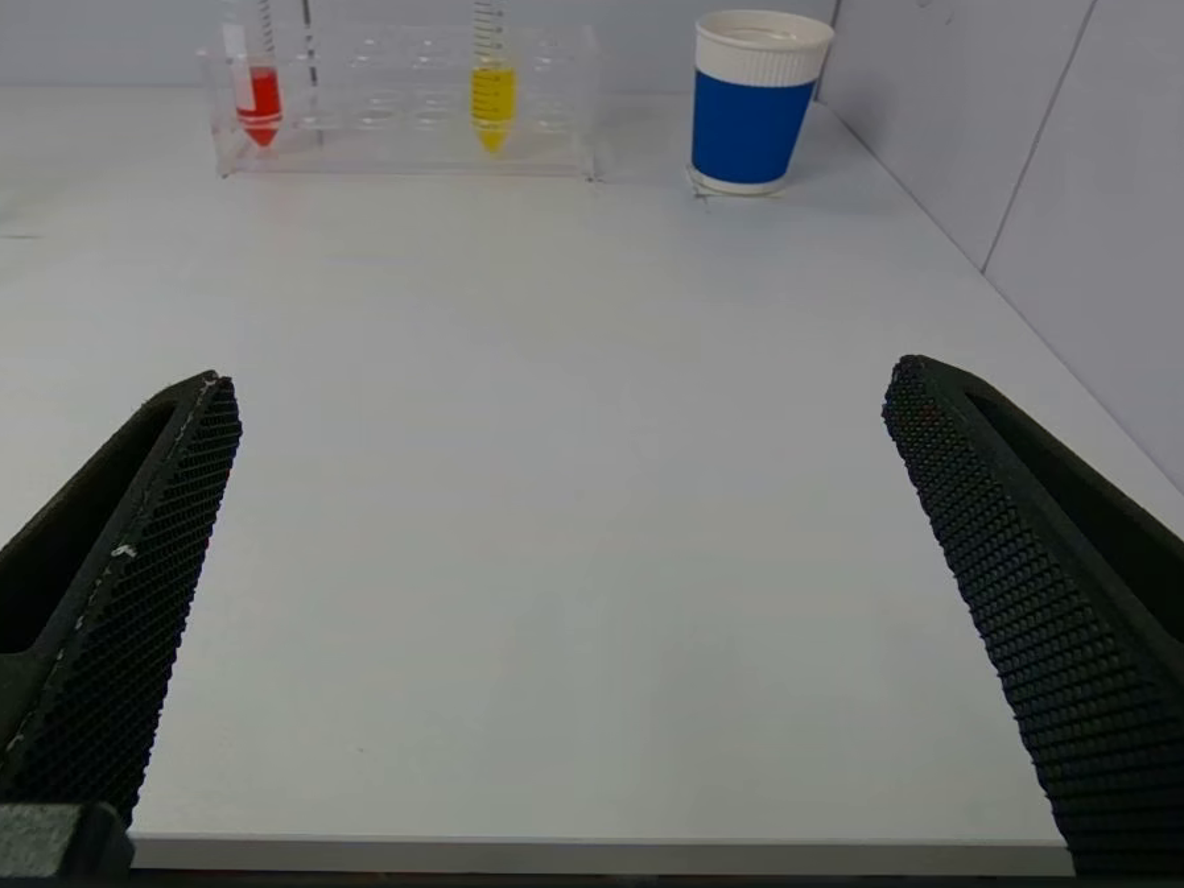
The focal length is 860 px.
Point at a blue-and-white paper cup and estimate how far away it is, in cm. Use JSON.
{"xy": [762, 48], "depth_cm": 46.3}
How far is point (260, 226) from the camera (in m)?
0.485
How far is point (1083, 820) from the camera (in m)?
0.081
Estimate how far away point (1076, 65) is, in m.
0.382
